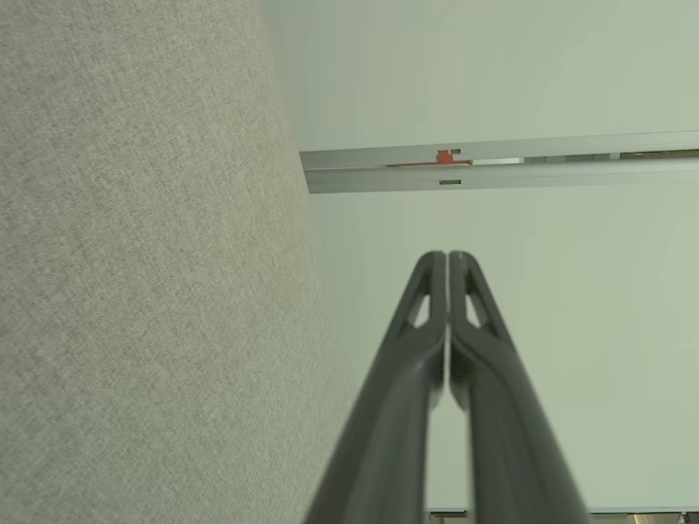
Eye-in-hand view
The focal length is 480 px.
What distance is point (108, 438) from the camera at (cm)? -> Depth: 20.9 cm.
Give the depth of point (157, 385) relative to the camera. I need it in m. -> Roughly 0.236 m from the viewpoint.
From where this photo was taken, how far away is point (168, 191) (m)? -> Around 0.246 m.
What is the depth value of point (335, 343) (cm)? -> I'd say 51.1 cm.
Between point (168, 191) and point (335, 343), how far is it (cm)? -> I get 30.0 cm.
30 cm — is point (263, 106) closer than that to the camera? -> No.
